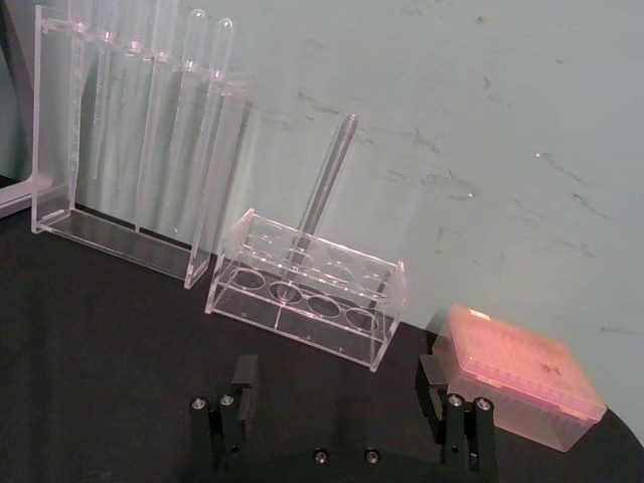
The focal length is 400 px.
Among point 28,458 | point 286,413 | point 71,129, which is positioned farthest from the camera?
point 71,129

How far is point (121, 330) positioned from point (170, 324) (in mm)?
36

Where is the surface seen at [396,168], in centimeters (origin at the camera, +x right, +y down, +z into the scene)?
(7.1, -6.7, 36.1)

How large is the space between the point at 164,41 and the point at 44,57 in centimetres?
9.5

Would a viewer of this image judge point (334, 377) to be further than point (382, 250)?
No

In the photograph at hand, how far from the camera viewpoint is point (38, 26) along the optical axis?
11.30 inches

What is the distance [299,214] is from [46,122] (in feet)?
0.753

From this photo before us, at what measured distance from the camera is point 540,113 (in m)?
0.324

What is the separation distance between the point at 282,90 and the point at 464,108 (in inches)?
6.19

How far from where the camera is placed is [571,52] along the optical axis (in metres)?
0.305

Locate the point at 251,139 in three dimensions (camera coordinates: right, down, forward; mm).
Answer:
(-64, -96, 373)

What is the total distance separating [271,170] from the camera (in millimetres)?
381

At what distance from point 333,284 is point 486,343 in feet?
0.490

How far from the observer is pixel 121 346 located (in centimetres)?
27.9

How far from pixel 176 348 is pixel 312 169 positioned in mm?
196

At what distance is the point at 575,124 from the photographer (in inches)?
12.74

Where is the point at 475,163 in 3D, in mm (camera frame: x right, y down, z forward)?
(137, -69, 348)

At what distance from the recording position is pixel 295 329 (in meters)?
0.349

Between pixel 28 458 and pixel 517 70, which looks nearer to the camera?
pixel 28 458

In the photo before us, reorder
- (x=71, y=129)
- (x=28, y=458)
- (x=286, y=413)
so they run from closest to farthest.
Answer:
(x=28, y=458), (x=286, y=413), (x=71, y=129)

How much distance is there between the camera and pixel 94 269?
13.34 inches

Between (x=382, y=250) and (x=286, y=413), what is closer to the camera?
(x=286, y=413)

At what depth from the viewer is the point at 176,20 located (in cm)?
29.1
